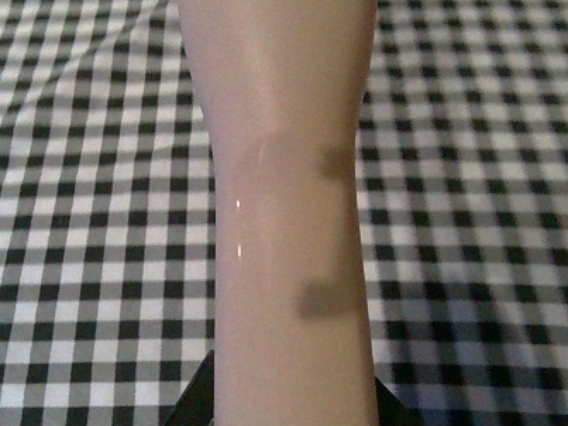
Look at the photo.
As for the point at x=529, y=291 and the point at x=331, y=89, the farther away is the point at x=529, y=291.
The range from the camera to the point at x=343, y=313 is 8 cm.
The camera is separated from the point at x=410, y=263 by 28 cm.
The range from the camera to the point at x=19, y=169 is 30 cm.
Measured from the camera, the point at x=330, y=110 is 9 cm away.
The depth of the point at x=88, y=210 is 28 cm.
